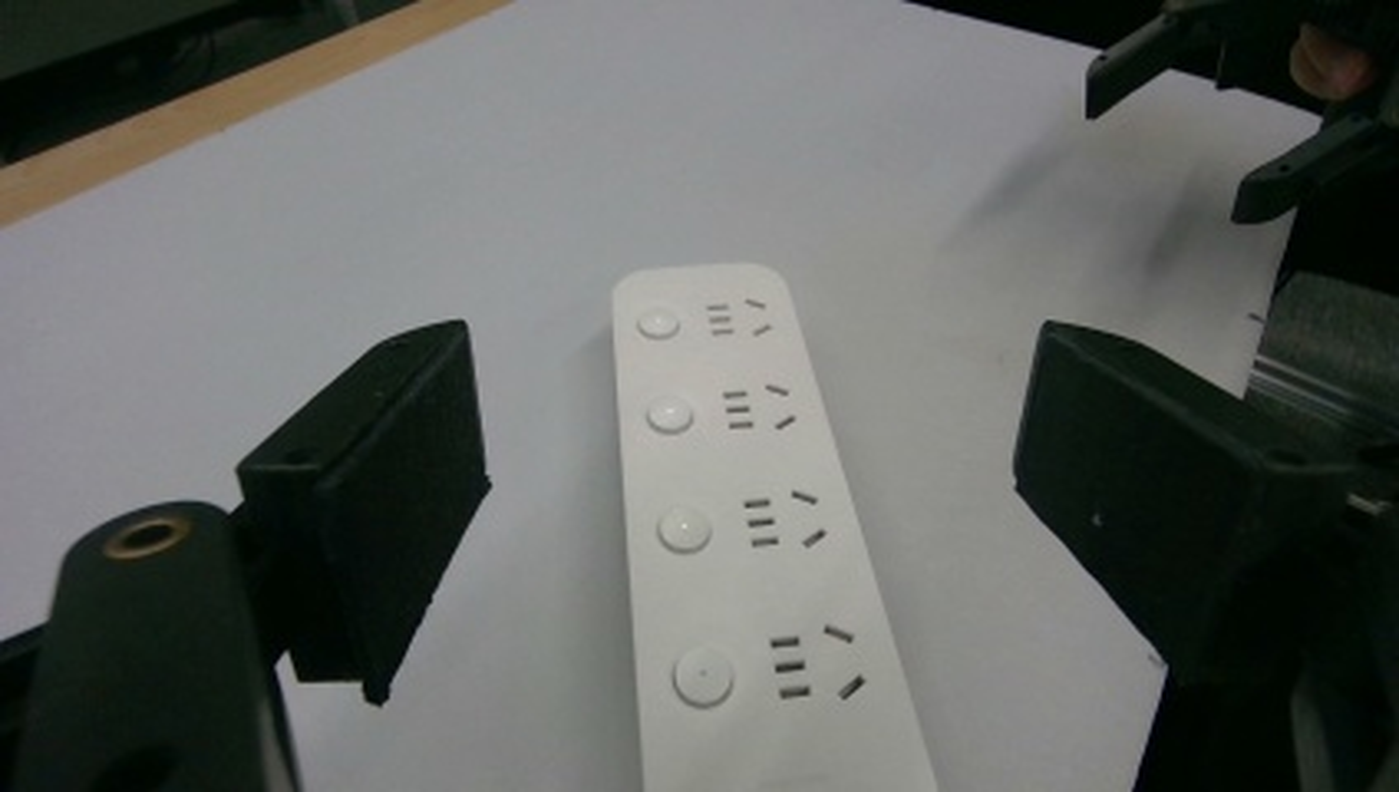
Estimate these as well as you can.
The round button near (701, 668) is approximately 0.014 m in width.
